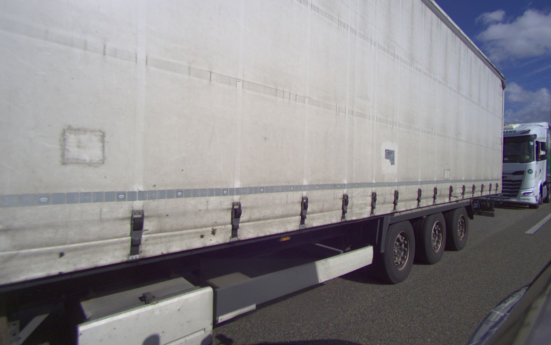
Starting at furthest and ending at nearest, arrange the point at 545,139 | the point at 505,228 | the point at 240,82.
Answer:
1. the point at 545,139
2. the point at 505,228
3. the point at 240,82

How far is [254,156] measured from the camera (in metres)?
2.03

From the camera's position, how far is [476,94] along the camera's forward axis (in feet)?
18.7

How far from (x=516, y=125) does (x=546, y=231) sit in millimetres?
7520

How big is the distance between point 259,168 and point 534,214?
510 inches

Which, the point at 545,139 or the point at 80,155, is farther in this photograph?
the point at 545,139

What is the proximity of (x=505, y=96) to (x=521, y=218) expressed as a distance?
459 cm

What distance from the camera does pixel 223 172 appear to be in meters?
1.85

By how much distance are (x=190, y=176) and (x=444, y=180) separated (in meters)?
4.59

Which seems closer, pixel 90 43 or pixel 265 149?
pixel 90 43

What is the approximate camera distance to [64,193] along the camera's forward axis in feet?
4.77

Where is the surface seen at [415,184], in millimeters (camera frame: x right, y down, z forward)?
(2168, 222, 4297)

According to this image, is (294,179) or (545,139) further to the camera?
(545,139)

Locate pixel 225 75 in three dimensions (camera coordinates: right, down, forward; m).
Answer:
(-0.29, -0.57, 1.81)

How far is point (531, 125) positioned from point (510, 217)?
208 inches

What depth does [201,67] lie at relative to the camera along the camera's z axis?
1868 millimetres

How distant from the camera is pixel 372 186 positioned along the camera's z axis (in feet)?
10.9

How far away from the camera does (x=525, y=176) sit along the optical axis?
12095mm

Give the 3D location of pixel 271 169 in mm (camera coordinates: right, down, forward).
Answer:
(-2, 2, 2184)

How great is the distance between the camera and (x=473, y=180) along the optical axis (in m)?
5.69

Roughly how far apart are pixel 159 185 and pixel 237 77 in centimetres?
92

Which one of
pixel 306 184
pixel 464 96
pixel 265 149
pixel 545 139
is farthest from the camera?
pixel 545 139

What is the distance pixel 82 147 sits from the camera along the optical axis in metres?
1.44
